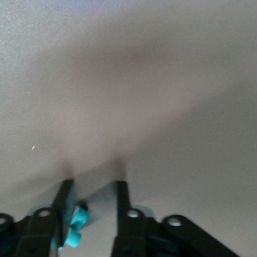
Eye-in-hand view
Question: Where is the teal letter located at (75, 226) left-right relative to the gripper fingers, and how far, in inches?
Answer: 0.5 inches to the left.

